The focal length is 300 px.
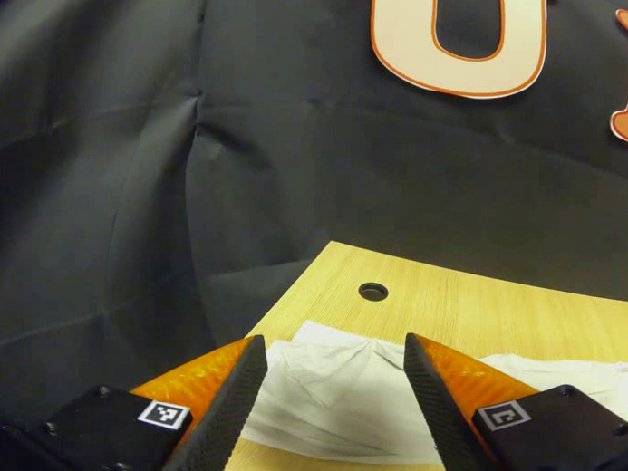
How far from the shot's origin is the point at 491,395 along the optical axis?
0.247ft

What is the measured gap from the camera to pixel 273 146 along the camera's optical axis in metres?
0.52

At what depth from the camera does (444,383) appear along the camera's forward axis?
0.09 m

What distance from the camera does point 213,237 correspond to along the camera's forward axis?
0.61m

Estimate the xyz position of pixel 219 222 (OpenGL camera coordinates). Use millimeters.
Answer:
(-203, 30, -601)

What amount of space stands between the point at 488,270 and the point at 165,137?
726mm

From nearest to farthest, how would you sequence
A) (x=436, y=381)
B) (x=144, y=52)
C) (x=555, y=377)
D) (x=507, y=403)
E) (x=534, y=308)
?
(x=507, y=403) → (x=436, y=381) → (x=555, y=377) → (x=144, y=52) → (x=534, y=308)

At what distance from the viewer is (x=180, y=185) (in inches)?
21.25

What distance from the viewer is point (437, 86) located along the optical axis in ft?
1.19

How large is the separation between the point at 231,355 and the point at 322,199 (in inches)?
19.23

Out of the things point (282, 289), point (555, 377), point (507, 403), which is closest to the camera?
point (507, 403)

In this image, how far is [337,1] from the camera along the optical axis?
333 mm

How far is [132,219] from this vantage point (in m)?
0.47

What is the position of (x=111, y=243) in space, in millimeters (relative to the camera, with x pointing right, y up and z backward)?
(-382, -22, -448)

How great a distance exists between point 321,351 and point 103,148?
0.52 meters

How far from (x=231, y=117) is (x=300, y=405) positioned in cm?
54.8

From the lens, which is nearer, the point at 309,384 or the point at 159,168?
the point at 309,384

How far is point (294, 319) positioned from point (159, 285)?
31.7 centimetres

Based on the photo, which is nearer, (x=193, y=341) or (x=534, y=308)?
(x=534, y=308)

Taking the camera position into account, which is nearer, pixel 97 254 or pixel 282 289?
pixel 97 254

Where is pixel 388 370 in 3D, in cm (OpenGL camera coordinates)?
(9.7, -21.0, -34.7)

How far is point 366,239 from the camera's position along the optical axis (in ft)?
2.00

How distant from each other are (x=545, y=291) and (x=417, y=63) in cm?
60.0
